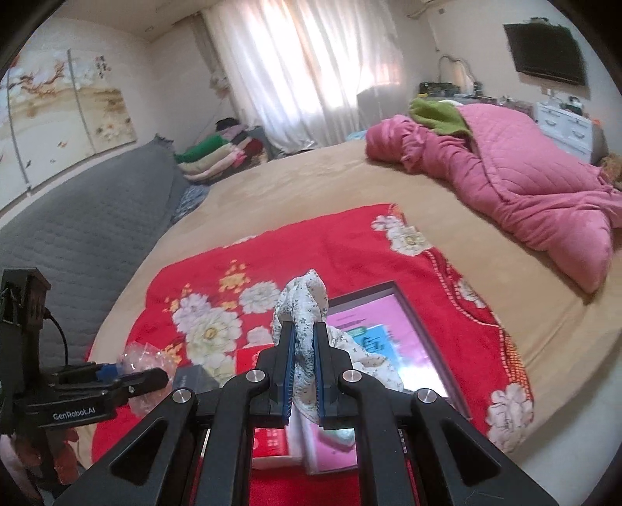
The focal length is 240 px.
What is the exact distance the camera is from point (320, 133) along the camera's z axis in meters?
2.47

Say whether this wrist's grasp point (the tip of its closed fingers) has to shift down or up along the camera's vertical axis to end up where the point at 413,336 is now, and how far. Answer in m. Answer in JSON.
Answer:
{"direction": "down", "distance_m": 0.084}

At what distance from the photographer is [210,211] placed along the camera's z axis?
1222 millimetres

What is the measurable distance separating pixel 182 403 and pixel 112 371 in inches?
7.26

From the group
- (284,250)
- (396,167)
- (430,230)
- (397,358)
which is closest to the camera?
(397,358)

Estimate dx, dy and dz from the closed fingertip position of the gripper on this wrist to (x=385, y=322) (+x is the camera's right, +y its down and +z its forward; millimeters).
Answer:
(144, 66, 284)

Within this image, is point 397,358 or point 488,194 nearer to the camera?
point 397,358

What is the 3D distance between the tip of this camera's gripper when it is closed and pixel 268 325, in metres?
0.38

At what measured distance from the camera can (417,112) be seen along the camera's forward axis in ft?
2.83

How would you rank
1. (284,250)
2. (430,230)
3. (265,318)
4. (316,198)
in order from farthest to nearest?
(316,198) → (284,250) → (430,230) → (265,318)

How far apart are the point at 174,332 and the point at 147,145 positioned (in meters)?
1.67

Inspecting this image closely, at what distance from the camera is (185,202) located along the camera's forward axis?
4.870 ft

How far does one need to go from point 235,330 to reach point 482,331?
19.48 inches

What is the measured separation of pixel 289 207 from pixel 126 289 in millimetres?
795

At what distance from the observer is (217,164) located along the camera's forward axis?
174.7 centimetres

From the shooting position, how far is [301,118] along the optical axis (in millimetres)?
2341

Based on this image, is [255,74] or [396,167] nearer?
[396,167]

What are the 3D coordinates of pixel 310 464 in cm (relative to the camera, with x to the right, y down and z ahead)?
(0.5, 26.0, 23.7)

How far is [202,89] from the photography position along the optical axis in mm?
2035

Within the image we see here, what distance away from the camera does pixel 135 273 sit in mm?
946

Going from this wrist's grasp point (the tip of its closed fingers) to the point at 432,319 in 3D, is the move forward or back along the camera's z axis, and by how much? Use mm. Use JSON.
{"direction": "forward", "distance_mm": 249}

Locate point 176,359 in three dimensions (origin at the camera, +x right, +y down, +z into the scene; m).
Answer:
(-0.301, 0.217, 0.469)

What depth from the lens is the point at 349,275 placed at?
1.764 feet

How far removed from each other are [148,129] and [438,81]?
3.49 metres

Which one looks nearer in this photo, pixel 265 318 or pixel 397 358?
pixel 397 358

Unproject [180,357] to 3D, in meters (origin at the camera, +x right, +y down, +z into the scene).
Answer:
(-0.290, 0.211, 0.474)

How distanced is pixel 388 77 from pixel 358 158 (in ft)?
6.72
